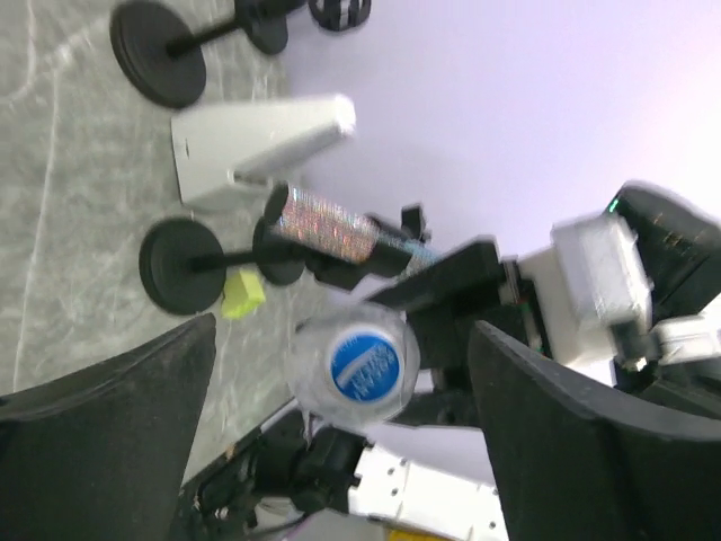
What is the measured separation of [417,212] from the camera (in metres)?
0.539

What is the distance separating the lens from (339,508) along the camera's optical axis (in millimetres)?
481

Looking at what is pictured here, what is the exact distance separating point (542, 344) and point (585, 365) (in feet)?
0.068

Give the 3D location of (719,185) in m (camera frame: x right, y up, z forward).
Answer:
(0.437, 0.107, 0.529)

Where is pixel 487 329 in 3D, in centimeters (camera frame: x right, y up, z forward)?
(3.7, -1.6, 12.8)

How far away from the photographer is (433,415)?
223 mm

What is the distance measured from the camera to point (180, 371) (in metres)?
0.119

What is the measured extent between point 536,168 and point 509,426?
1.905 ft

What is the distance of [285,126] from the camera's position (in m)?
0.437

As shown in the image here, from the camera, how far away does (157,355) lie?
105 millimetres

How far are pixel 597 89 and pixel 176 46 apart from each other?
0.512 m

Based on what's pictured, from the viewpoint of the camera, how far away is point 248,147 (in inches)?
17.81

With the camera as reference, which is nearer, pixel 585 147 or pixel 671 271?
pixel 671 271

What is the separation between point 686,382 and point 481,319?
0.134 metres

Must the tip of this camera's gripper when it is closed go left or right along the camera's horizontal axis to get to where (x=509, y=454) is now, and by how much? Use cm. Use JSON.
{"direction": "right", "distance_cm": 4.2}

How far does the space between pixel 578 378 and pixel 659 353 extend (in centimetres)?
9.6

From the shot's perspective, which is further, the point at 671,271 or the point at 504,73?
the point at 504,73

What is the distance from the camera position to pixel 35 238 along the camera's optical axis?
354mm

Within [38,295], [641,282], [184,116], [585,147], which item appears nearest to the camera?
[641,282]

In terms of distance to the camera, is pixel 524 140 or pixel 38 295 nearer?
pixel 38 295

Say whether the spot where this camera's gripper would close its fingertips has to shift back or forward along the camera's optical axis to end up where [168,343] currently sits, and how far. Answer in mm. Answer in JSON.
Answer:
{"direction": "back", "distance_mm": 36}

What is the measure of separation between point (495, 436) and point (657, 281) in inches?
7.23

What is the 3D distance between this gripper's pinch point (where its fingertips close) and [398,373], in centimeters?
2.7

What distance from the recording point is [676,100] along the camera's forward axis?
53.1 centimetres

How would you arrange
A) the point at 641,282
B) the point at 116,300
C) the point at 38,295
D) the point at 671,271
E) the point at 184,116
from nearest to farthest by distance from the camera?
the point at 641,282, the point at 671,271, the point at 38,295, the point at 116,300, the point at 184,116

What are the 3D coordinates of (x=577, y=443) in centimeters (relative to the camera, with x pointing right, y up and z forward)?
(3.6, -2.8, 7.3)

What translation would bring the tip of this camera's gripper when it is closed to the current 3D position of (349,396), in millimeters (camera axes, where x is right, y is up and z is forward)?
(3, -25, 4)
